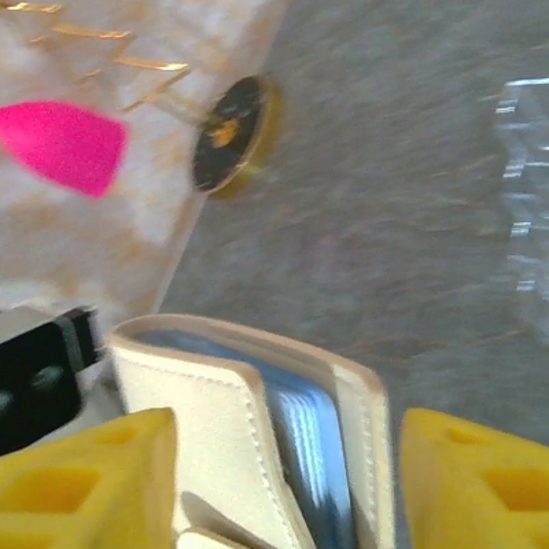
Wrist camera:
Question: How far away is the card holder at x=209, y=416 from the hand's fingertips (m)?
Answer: 0.025 meters, roughly.

